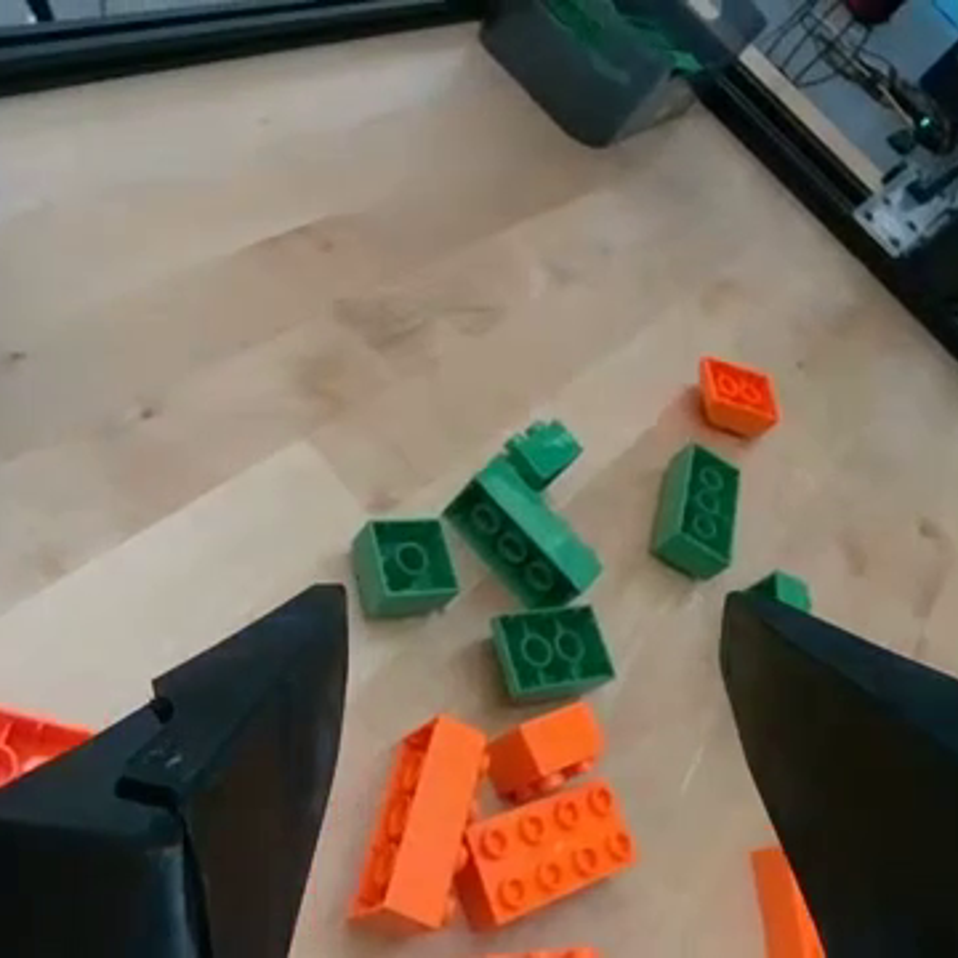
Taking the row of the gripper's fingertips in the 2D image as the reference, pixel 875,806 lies below it.
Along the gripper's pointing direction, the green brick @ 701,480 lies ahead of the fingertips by 31.4cm.
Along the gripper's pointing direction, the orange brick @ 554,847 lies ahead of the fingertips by 14.3cm.
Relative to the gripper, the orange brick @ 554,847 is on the right.
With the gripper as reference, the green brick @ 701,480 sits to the right.
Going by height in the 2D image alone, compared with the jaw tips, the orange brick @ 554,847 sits lower.
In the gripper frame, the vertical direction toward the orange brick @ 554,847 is down.
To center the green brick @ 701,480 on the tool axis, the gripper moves 11.4cm to the right and 8.9cm down.
